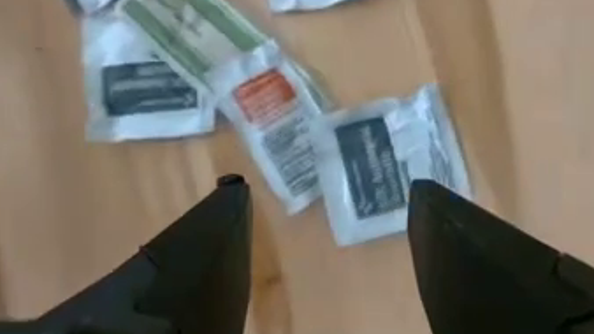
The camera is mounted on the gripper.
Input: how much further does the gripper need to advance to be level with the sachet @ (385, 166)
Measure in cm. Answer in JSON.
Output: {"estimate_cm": 10.3}
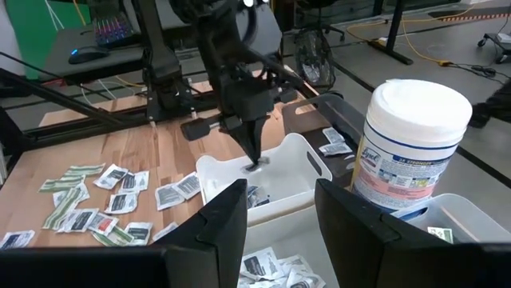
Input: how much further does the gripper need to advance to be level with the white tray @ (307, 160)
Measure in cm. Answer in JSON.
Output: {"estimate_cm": 32.6}
